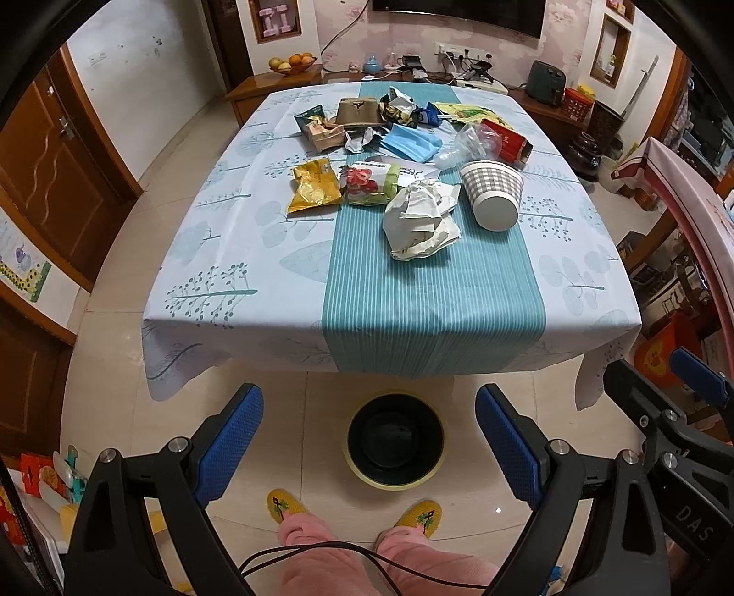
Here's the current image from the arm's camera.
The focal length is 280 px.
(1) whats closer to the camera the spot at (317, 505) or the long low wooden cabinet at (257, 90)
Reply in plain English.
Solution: The closer one is the spot at (317, 505).
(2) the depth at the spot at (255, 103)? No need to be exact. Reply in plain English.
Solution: Approximately 114 cm.
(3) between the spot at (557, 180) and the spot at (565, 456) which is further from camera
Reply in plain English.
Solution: Farther: the spot at (557, 180)
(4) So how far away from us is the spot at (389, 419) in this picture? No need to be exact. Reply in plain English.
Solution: It's about 80 cm away.
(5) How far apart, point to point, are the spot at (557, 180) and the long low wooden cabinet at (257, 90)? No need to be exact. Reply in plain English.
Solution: It comes to 148 cm.
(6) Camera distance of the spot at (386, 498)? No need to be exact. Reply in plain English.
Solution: 71 cm, roughly.
